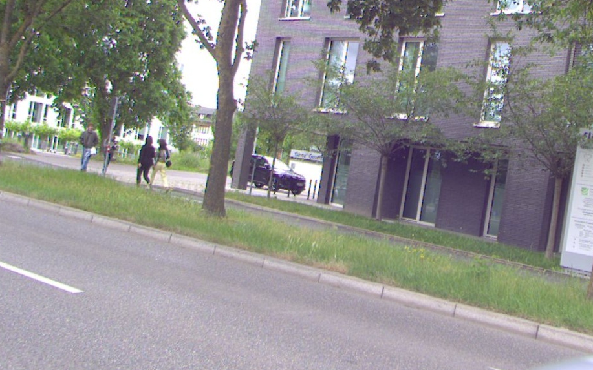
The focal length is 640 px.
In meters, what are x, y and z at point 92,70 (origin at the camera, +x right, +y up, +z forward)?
(-10.43, 5.77, 35.43)

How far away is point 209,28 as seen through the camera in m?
12.7

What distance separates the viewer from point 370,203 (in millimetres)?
22093

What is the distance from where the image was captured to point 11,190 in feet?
45.1

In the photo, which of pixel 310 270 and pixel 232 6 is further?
pixel 232 6

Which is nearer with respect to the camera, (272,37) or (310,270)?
(310,270)

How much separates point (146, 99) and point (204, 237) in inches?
1100

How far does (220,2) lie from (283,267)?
5522 mm

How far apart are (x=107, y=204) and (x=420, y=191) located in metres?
12.5

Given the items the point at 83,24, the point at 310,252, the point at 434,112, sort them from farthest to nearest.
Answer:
the point at 83,24 → the point at 434,112 → the point at 310,252

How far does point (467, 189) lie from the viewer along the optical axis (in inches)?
827

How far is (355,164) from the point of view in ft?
74.4

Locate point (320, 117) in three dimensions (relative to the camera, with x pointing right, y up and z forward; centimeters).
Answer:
(76, 199, 1959)

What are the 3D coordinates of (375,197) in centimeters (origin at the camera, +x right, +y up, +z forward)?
(276, -41, 2204)

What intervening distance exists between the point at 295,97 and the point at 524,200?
314 inches

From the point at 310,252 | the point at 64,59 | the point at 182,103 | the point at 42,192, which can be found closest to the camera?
the point at 310,252

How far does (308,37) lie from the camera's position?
81.7 ft

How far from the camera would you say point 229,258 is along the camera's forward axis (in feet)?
31.4

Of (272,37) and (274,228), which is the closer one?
(274,228)

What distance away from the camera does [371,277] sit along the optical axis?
8251 mm

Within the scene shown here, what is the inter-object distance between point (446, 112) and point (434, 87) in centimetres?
80

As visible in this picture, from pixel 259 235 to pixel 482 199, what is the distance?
1210cm

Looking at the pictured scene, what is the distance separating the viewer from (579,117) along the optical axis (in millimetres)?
14821
